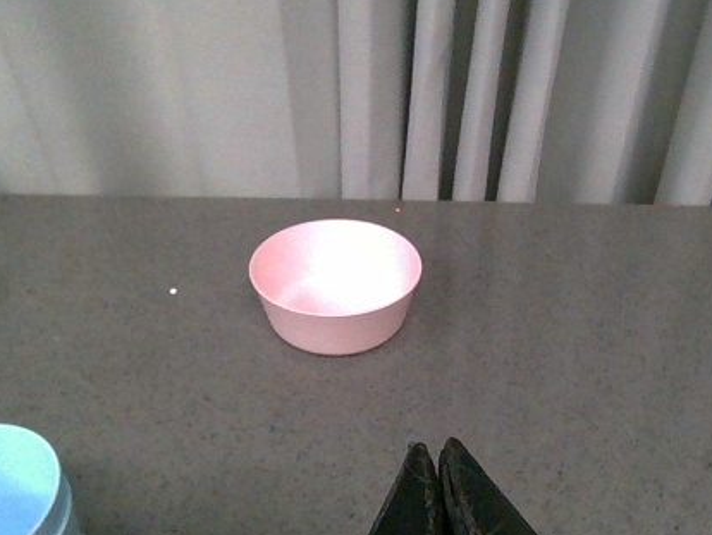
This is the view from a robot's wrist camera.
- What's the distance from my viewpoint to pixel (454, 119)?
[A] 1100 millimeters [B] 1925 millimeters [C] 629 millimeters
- C
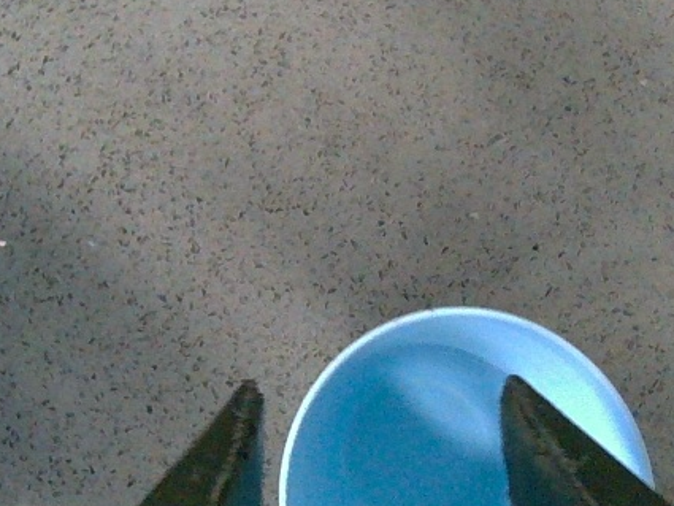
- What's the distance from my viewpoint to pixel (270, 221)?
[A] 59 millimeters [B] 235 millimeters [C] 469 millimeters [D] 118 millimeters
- B
